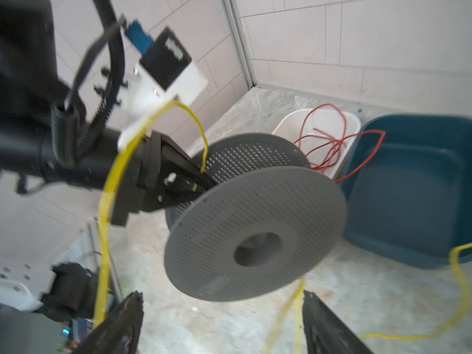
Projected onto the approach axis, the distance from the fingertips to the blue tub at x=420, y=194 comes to 23.0 centimetres.
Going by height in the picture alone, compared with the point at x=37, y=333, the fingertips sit higher.
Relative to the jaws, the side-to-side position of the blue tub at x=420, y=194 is 34.0 centimetres to the right.
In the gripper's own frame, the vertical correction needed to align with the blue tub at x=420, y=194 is 6.7 centimetres down.
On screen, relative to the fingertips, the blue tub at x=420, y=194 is higher.
